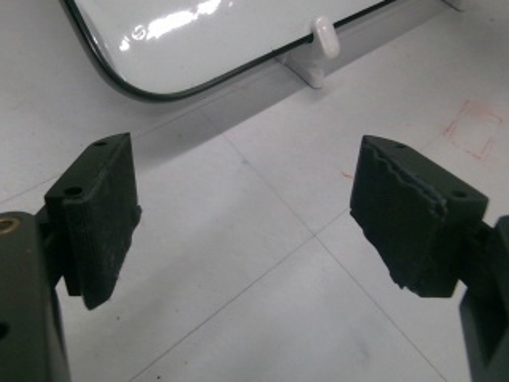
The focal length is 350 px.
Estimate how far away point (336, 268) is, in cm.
15.4
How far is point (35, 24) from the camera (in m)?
0.210
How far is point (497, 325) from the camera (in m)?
0.063
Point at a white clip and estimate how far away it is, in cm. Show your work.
Pixel: (304, 59)
Opposite edges: (298, 76), (334, 33)
Apparent size = √((334 − 298)² + (76 − 33)²) = 56 px
Real size ≈ 3.2 cm
Distance from the camera = focal length × real size / apparent size = 350 × 3.2 / 56 = 20.0 cm
